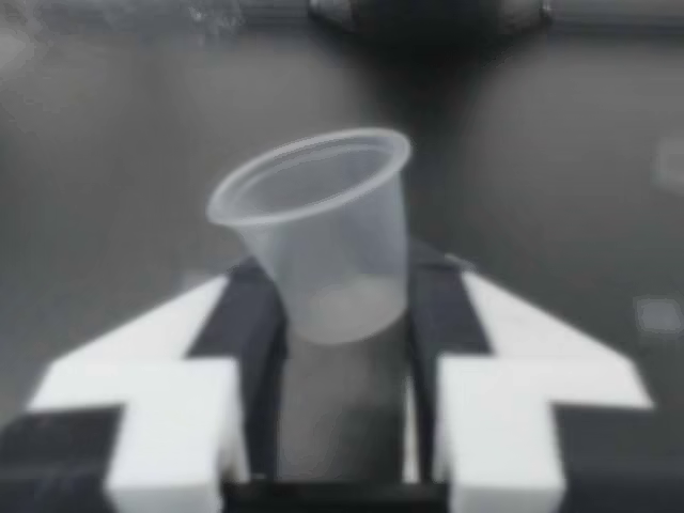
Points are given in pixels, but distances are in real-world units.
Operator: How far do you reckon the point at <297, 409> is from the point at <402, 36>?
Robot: Looks like 14.2 in.
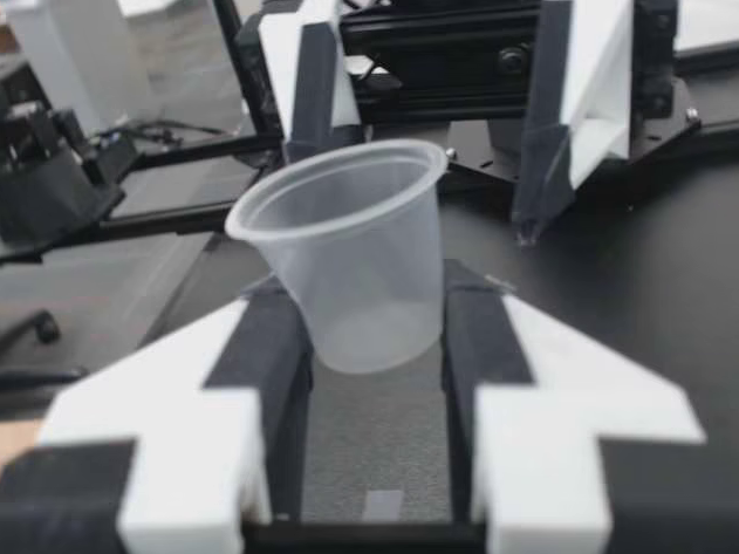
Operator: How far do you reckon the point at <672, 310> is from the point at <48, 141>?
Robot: Looks like 21.9 in.
